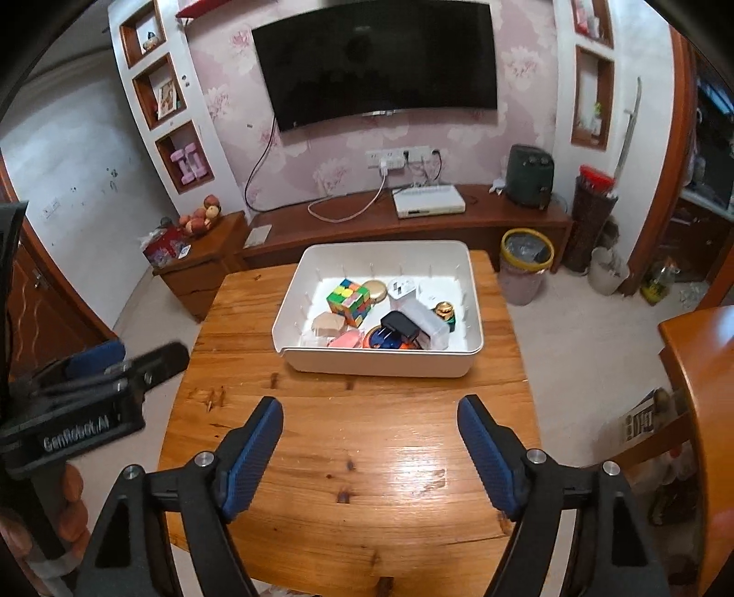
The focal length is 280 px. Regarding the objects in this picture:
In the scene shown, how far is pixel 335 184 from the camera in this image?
1415 millimetres

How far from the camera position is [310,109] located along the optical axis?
3.361ft

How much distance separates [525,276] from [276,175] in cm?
136.6

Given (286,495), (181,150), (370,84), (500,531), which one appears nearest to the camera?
(500,531)

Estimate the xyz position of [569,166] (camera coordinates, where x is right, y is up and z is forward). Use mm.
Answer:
(1094, 877, 1099)

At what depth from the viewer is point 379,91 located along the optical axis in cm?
96.2

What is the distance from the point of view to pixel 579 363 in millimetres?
1038

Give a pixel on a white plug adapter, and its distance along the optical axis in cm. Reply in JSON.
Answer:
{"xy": [403, 290], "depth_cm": 47.6}

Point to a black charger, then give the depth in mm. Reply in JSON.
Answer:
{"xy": [400, 326], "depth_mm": 424}

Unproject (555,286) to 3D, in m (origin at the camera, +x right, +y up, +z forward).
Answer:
(1.020, 0.212, 1.321)

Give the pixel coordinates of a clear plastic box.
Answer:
(429, 324)

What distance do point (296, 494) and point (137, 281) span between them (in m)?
2.60

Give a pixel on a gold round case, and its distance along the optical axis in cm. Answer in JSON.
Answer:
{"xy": [374, 290], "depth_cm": 54.1}

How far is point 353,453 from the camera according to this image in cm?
37.3

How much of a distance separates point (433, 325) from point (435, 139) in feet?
4.09

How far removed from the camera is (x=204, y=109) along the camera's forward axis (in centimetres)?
89.6

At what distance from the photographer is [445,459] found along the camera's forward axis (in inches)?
13.75

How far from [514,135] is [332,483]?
166.1 centimetres

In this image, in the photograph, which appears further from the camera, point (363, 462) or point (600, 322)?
point (600, 322)

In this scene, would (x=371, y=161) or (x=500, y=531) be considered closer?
(x=500, y=531)

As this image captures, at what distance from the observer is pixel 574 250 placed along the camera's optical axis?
1.25 metres
